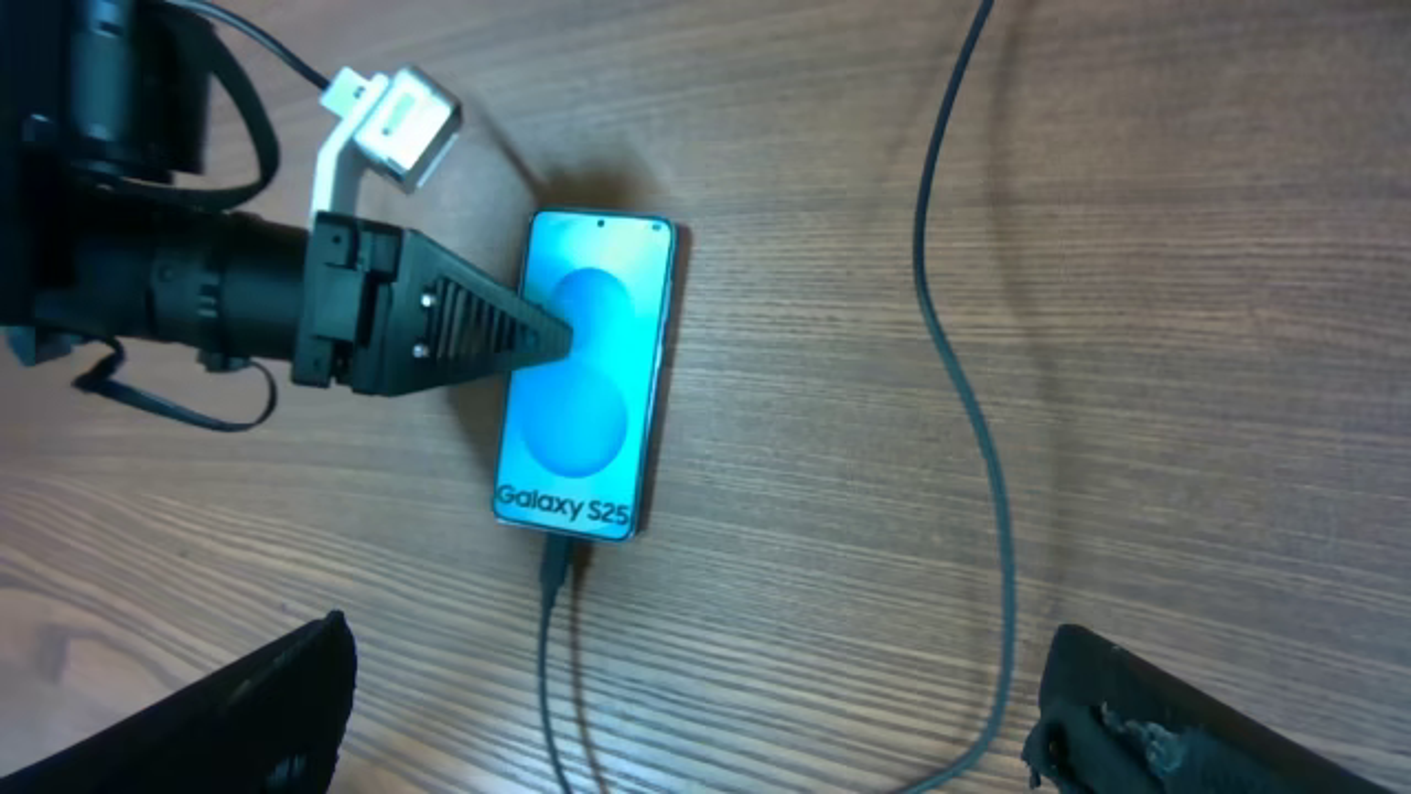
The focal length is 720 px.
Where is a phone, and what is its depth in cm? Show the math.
Pixel: (580, 406)
Edges: (565, 531), (605, 214)
Span in pixels = √((605 - 565)² + (531 - 214)²) = 320 px
Real span ≈ 14.2 cm
Depth = focal length × real span / span in pixels = 720 × 14.2 / 320 = 31.9 cm
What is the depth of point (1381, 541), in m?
0.21
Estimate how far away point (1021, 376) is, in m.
0.26
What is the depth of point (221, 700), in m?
0.07
